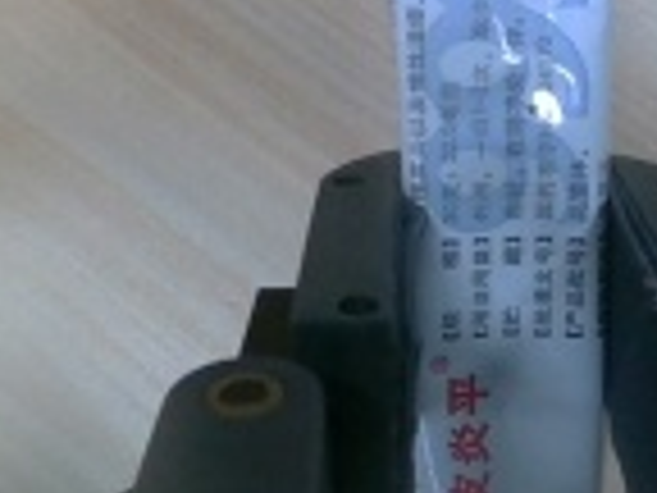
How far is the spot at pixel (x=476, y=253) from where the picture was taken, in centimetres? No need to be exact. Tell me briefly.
The range from the camera to the spot at pixel (x=476, y=253) is 9 cm.

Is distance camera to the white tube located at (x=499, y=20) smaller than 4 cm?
no

